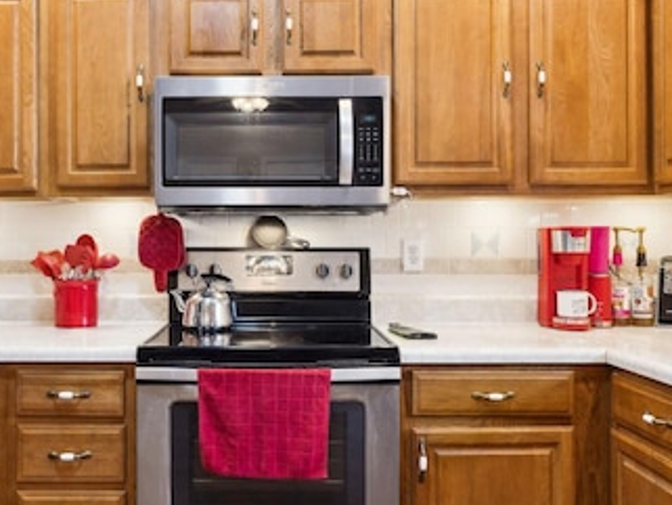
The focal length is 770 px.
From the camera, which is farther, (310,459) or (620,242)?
(620,242)

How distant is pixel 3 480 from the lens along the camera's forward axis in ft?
6.90

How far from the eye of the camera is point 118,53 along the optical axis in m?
2.41

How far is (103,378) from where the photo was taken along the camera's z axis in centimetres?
212

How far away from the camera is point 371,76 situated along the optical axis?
2.44 meters

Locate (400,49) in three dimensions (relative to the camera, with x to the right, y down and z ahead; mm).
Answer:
(203, -650, 2480)

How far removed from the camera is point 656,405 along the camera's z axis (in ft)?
6.43

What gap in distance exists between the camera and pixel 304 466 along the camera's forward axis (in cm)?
208

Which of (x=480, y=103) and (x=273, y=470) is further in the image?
(x=480, y=103)

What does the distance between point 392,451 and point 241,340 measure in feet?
1.83

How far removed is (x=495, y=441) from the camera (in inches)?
86.6

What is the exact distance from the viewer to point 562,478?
2216 mm

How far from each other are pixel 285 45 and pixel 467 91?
602mm

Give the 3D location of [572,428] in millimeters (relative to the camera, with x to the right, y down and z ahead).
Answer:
(651, 488, 2219)

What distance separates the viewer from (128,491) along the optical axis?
6.97ft

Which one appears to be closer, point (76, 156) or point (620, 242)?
point (76, 156)

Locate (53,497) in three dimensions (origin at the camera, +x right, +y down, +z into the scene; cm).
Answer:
(-79, 68, 211)

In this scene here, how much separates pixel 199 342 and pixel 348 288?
2.21 ft

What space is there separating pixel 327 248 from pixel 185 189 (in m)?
0.61

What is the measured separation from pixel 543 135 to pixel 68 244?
5.47 feet

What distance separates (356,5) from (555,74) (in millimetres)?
675
